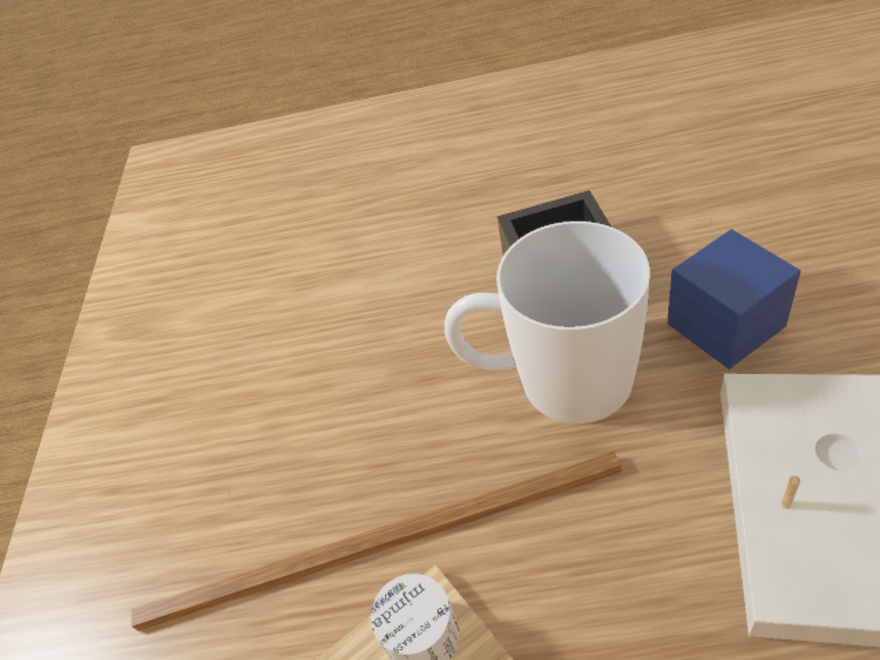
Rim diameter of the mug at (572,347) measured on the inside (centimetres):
7.9
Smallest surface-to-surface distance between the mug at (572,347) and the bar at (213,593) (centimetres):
2.6
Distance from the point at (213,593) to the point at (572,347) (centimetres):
24.1
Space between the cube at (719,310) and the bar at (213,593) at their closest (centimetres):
9.6
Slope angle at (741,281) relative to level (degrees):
0
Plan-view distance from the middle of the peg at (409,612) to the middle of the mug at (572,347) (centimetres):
18.7
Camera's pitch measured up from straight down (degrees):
42
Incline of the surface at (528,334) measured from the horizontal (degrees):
89
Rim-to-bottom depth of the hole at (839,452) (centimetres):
0.5
